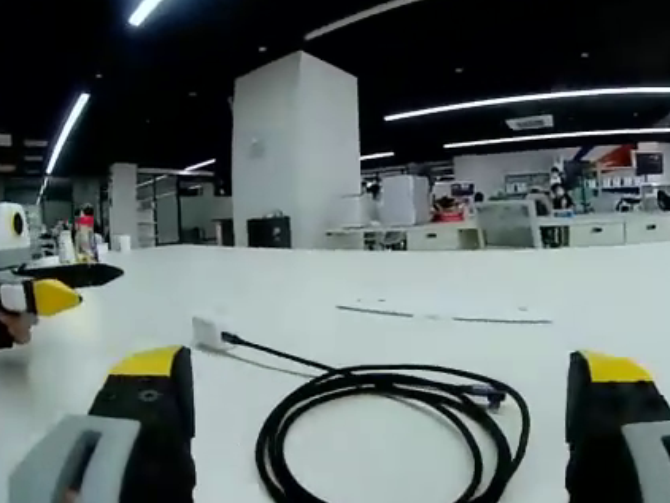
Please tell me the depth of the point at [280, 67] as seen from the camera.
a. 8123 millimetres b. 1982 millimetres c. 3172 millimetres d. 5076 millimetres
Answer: c.
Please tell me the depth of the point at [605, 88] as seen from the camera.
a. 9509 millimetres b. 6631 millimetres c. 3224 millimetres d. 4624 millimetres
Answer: c.
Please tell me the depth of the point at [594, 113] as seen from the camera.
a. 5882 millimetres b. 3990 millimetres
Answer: b.
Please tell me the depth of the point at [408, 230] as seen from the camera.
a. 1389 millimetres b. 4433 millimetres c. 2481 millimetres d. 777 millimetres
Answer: c.
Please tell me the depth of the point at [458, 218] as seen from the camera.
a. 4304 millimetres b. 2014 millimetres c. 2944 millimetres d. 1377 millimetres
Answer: c.
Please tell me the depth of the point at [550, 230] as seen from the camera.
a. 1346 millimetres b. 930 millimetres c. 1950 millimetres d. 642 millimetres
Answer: c.
